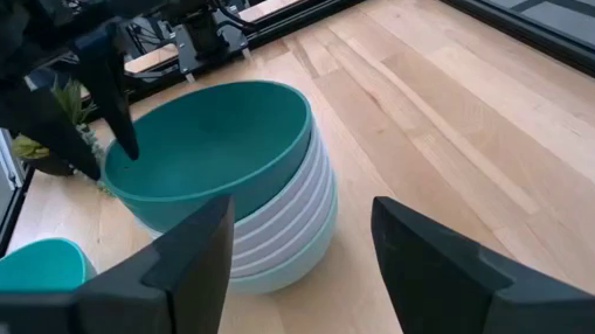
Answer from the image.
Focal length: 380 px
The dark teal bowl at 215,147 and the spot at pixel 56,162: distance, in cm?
35.2 centimeters
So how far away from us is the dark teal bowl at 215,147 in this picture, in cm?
31.9 centimeters
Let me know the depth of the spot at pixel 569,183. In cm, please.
33.0 centimeters
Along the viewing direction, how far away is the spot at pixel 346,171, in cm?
40.9 centimeters
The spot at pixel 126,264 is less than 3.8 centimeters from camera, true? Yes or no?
no
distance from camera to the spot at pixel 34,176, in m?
0.585 meters
